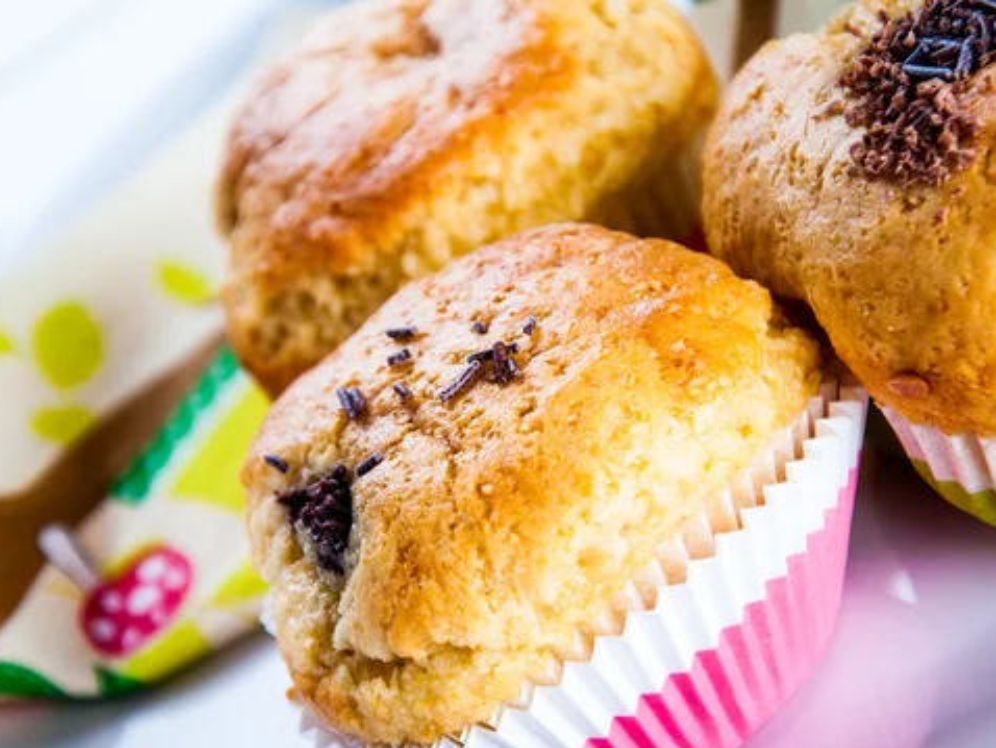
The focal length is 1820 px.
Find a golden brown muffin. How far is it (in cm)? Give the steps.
Position in the image: (503, 467)
Edges: (282, 651), (732, 276)
Size in pixels = √((732 - 282)² + (651 - 276)²) = 586 px
Real size ≈ 6.1 cm
Depth = focal length · real size / size in pixels = 1820 · 6.1 / 586 = 18.9 cm
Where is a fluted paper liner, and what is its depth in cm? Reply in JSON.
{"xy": [667, 649], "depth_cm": 19.3}
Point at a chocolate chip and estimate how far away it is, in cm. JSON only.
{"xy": [324, 517], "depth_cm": 19.6}
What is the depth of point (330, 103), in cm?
24.5
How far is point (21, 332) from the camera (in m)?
0.29
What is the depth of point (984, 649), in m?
0.20
